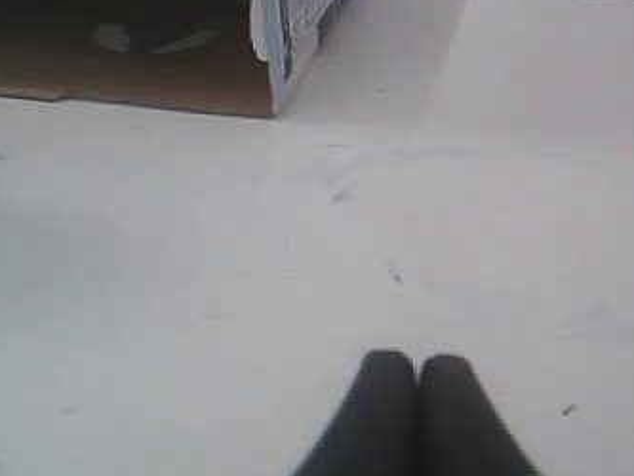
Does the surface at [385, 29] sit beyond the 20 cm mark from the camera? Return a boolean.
True
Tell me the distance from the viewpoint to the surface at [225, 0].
The estimated depth of the surface at [225, 0] from the camera is 0.648 m.
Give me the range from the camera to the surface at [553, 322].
Relative to the camera, the surface at [553, 322] sits at a depth of 0.376 m.
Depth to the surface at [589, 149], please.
Measured from the camera, the surface at [589, 149] is 0.477 m away.
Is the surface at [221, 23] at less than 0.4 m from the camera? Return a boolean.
False
